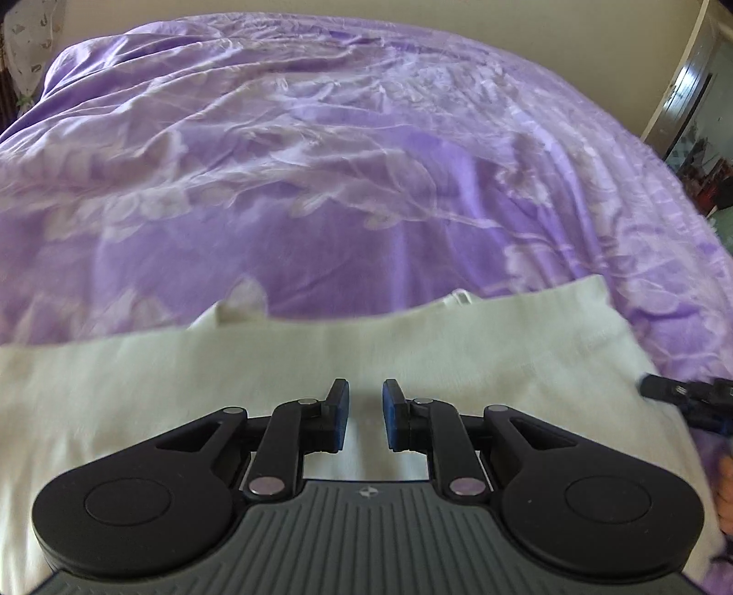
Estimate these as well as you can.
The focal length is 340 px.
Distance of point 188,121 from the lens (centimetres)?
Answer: 24.5 centimetres
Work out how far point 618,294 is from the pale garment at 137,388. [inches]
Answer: 15.7 inches
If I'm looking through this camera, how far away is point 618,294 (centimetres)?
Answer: 27.9 centimetres
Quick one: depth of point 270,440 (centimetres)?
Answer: 7.6 centimetres
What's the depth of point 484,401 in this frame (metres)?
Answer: 0.185 metres
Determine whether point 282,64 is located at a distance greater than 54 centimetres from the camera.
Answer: no
